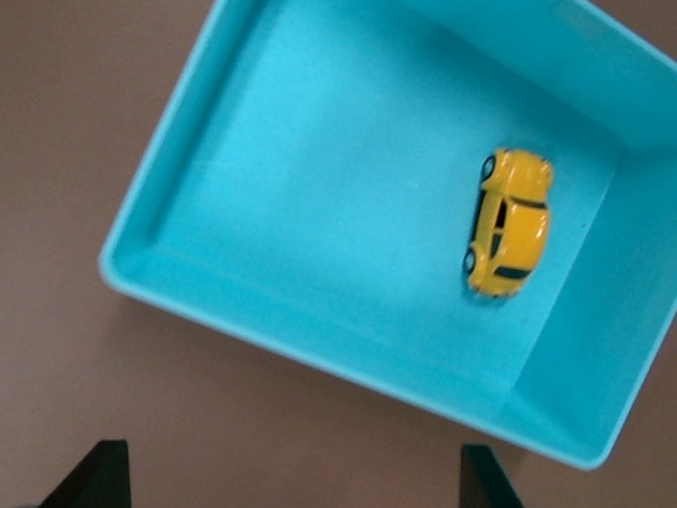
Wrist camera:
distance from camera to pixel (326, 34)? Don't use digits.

thirty-seven centimetres

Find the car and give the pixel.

(510, 224)

